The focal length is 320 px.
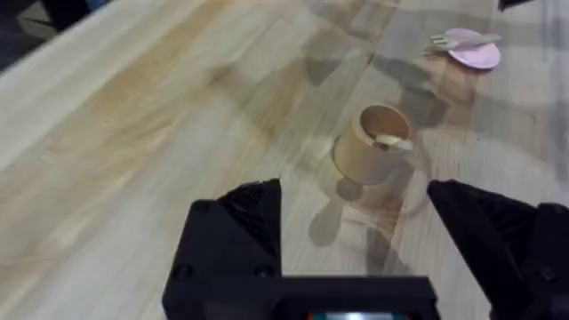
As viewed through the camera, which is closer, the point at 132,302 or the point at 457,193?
the point at 457,193

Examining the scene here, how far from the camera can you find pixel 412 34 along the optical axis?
456mm

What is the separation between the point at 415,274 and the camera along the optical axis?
277mm

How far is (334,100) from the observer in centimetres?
36.8

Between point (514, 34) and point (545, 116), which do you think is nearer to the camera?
point (545, 116)

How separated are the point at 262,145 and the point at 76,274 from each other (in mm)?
186

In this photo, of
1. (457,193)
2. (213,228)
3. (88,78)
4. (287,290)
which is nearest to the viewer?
(287,290)

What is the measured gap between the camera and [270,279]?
0.083 metres

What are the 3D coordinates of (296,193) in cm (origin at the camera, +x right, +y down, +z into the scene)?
(1.3, 2.8, 30.0)

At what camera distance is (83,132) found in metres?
0.303

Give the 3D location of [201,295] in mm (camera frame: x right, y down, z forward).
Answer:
(-20, 34, 82)

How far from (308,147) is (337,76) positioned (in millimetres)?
113

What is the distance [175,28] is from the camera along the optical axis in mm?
397

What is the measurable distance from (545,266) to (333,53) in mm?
337

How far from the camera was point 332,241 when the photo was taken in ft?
0.924

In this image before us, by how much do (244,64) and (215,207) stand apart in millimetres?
294

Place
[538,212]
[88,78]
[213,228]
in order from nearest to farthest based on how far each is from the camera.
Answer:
[213,228], [538,212], [88,78]

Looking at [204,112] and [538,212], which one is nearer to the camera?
[538,212]

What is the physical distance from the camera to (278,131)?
1.099 feet

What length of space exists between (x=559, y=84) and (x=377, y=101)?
28.0 cm

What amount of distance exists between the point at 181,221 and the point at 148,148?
0.081 metres

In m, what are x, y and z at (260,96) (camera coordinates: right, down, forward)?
(-0.024, -0.074, 0.356)

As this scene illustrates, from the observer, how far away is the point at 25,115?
0.305 meters
